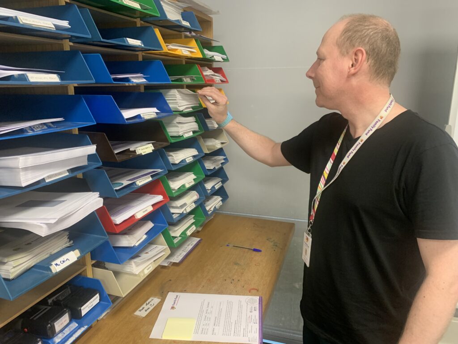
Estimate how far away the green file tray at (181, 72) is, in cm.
154.5
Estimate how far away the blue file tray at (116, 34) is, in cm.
122.8
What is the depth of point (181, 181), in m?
1.54
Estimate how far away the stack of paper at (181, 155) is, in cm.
150.4
